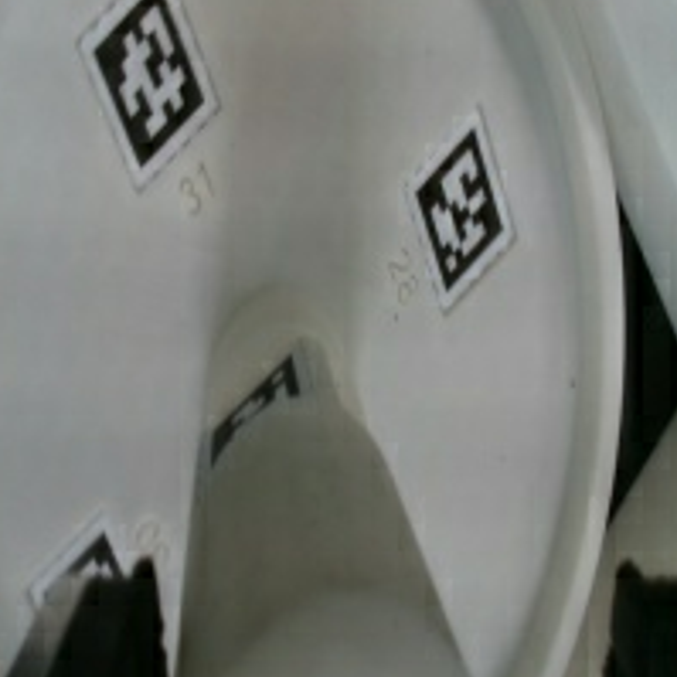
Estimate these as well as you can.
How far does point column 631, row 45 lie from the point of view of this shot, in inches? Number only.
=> 5.0
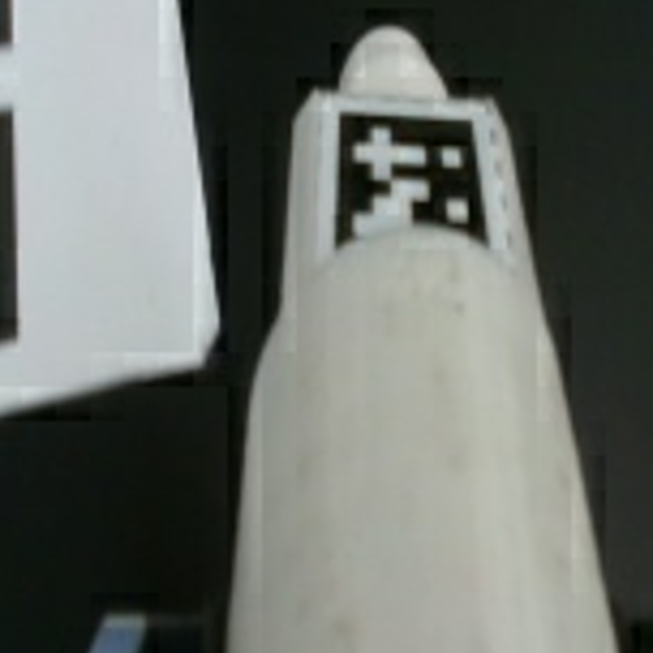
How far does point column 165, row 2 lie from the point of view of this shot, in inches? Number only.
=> 8.7
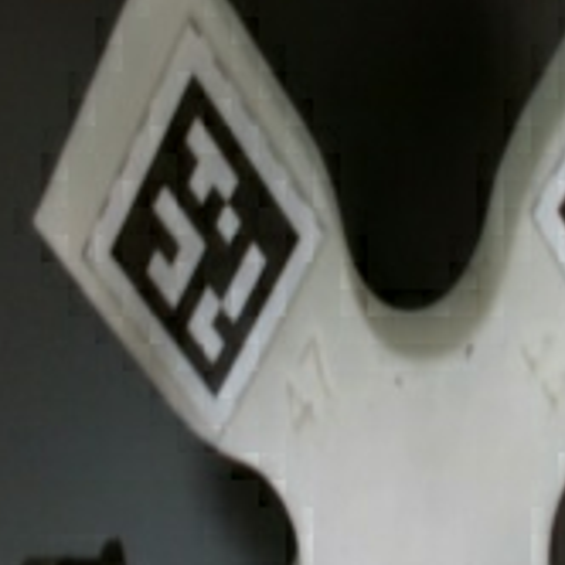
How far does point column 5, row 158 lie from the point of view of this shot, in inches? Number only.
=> 4.7
